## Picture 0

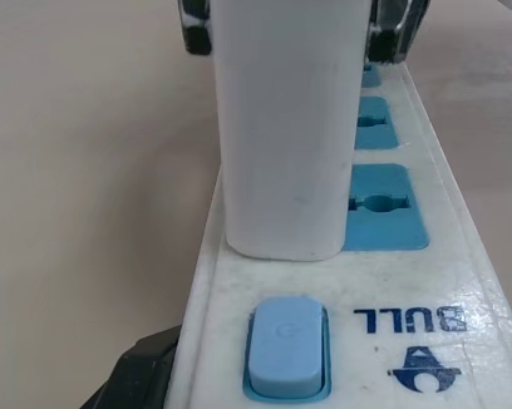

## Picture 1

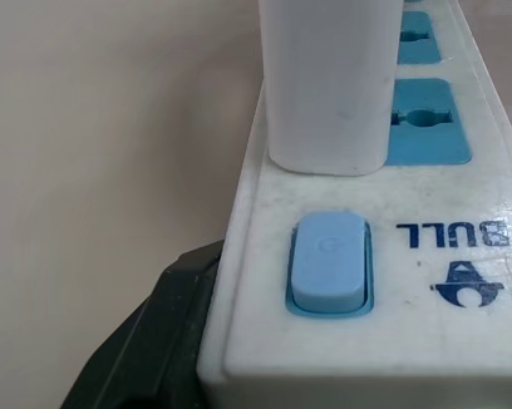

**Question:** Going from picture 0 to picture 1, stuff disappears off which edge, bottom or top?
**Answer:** Top.

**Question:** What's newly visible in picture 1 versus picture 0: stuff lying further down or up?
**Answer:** Down.

